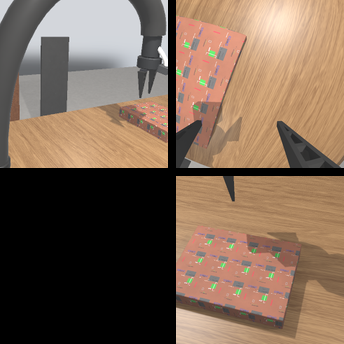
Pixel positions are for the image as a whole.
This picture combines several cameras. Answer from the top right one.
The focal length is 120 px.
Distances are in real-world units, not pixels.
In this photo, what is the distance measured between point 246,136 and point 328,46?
0.29 meters

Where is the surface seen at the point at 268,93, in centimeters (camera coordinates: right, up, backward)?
(1.7, -2.0, -24.0)

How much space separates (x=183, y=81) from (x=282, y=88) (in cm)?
19.6

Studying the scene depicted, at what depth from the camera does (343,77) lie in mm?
255

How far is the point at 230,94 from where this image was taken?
23.2cm

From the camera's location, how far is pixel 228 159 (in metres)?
0.27

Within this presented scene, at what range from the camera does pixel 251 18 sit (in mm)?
205

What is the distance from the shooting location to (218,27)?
0.17m

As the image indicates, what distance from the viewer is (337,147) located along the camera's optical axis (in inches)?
12.34

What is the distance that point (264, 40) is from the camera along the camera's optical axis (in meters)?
0.22

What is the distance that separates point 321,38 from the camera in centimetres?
22.9

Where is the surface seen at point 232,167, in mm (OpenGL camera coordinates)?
(-77, -253, -278)

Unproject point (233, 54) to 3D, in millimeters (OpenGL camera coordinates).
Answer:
(-42, 48, -177)

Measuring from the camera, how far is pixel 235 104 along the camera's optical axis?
0.24 m

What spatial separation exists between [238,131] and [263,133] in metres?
0.06
